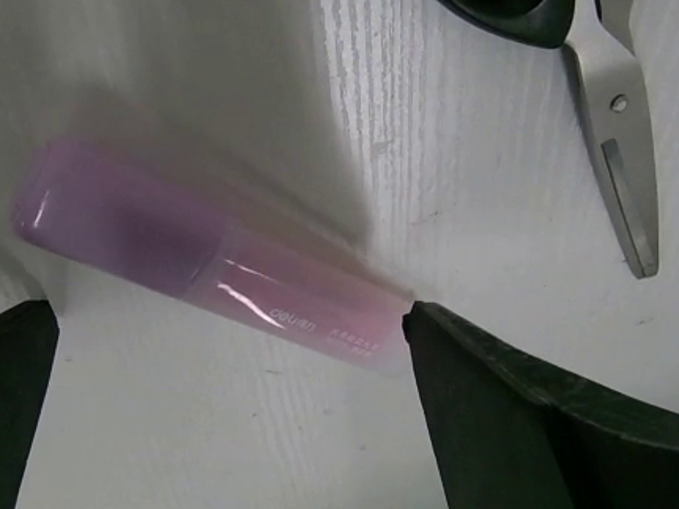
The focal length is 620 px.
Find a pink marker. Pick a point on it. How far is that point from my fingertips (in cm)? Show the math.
Where the fingertips would meet: pixel (230, 311), depth ≈ 14.9 cm
Pink marker: pixel (95, 210), depth ≈ 12.2 cm
Forward = object depth - fingertip depth = 12.2 - 14.9 = -2.7 cm
Right of the fingertips ≈ -2.6 cm
Down from the fingertips ≈ -2.3 cm
Total distance = sqrt(forward^2 + right^2 + down^2) = sqrt((-2.7)^2 + (-2.6)^2 + (-2.3)^2) = 4.4 cm
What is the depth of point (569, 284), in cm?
18.6
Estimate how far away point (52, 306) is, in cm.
15.2
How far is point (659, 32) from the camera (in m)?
0.140
